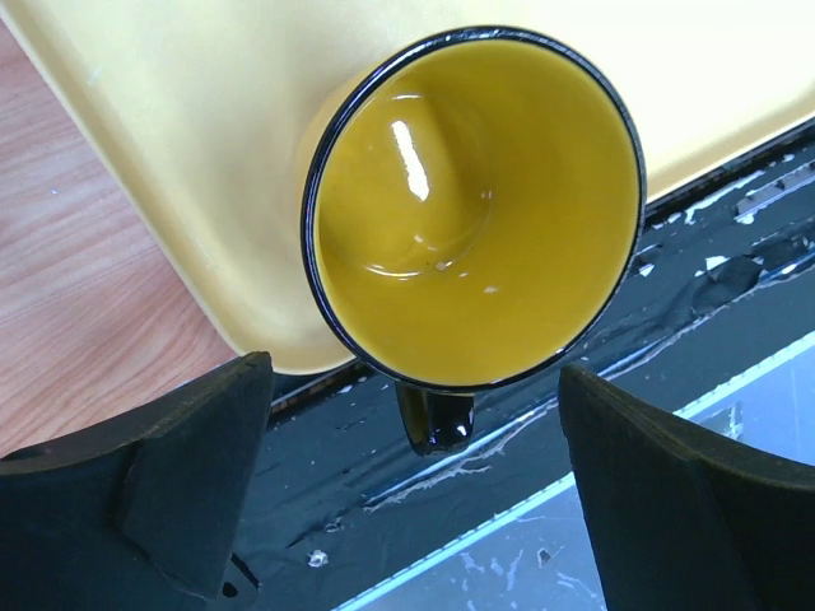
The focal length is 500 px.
(1) How far laterally do the gripper fingers have to travel to be aligned with the yellow cup @ <473, 210> (m)?
Solution: 0.021 meters right.
